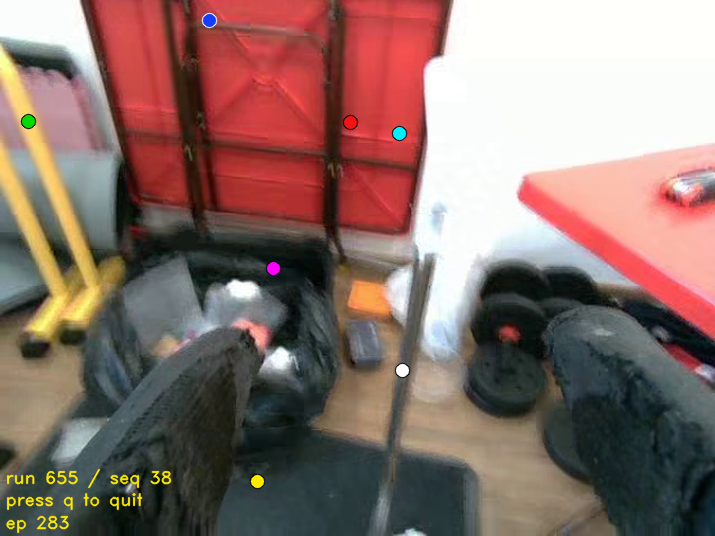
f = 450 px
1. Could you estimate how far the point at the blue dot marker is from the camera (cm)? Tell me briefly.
Around 100cm.
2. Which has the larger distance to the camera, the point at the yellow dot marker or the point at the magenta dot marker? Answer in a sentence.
The point at the magenta dot marker is further.
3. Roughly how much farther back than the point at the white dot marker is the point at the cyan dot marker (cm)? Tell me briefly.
69cm farther.
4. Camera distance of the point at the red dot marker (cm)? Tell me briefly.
Somewhere near 112cm.
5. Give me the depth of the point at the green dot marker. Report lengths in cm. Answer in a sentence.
The depth is 93cm.
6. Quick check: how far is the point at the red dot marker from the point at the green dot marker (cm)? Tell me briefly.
Somewhere around 69cm.
